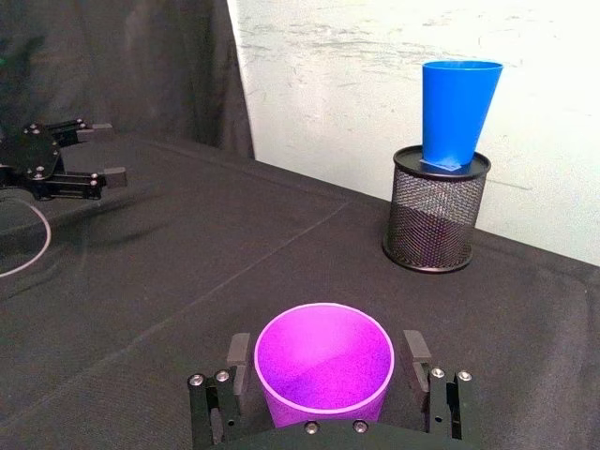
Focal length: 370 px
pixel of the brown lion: Brown lion not found
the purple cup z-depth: 208 millimetres
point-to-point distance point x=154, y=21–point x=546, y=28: 751 millimetres
